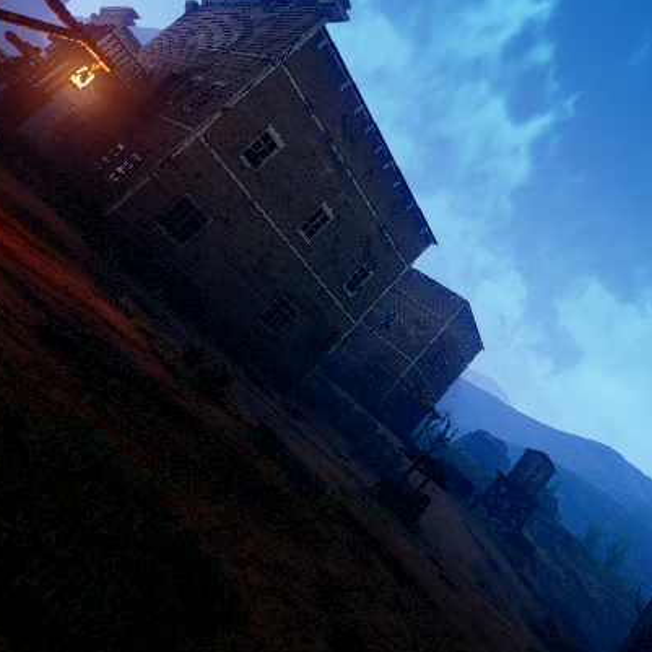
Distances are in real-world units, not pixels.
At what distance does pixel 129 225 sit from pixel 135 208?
59cm

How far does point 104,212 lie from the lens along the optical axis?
58.1 feet

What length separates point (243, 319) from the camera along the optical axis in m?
22.5

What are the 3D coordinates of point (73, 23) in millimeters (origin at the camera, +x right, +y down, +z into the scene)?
(-3768, -4605, 8210)

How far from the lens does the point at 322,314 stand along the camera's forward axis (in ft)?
81.5

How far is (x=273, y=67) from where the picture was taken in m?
18.5

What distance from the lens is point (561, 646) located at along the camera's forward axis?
20978 millimetres

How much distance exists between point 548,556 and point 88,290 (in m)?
46.1

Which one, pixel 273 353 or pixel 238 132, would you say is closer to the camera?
pixel 238 132

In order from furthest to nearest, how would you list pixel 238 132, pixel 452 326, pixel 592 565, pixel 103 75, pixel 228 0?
pixel 592 565 > pixel 452 326 > pixel 228 0 > pixel 103 75 > pixel 238 132

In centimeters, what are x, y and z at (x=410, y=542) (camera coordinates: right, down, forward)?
(234, 581, 1421)

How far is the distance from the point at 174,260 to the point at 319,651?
1735 centimetres

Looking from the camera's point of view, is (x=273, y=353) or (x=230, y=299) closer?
(x=230, y=299)

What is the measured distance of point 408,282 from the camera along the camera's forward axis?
41.2 m

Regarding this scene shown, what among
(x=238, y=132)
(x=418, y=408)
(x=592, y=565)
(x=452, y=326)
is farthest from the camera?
(x=592, y=565)

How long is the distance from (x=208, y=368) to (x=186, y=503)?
5.59m

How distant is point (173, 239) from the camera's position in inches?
760

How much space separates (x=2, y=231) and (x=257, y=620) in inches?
294

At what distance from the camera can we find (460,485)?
127ft

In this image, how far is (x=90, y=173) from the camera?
67.8ft

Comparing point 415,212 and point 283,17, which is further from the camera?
point 415,212

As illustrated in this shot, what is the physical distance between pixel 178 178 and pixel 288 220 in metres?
4.76

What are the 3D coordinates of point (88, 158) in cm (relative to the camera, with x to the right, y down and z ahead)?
(-934, -677, 2188)
